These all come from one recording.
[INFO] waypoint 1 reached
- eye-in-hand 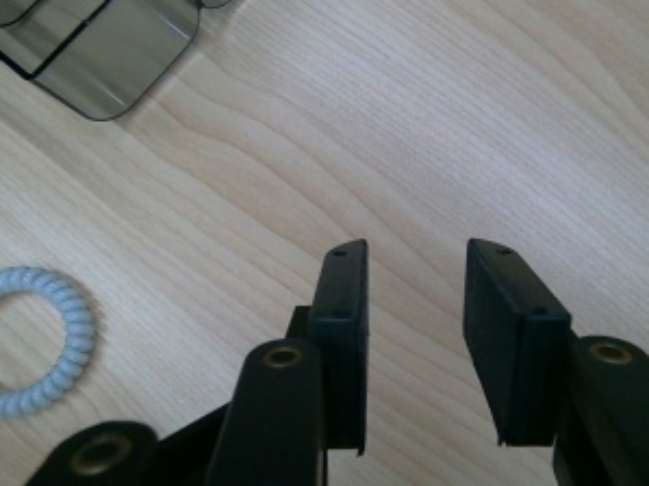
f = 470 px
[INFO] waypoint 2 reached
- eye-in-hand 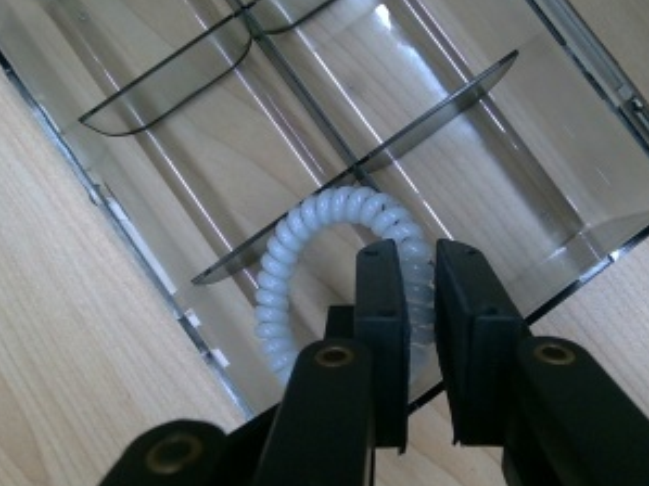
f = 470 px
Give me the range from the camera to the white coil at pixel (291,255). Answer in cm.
10.9

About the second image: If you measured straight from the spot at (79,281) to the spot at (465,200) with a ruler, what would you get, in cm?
13.5

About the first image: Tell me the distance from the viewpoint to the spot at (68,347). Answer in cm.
17.7

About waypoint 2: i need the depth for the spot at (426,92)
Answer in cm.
16.2

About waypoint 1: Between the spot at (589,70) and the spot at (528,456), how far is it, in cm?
15.5

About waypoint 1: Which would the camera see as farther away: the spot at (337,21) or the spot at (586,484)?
spot at (337,21)

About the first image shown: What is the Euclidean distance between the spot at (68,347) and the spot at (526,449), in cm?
16.9

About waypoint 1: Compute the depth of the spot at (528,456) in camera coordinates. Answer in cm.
16.4

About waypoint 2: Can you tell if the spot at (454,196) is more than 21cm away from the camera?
no

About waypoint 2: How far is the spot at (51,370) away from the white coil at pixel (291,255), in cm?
11.1

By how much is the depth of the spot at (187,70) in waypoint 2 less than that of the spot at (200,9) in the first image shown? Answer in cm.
2.9

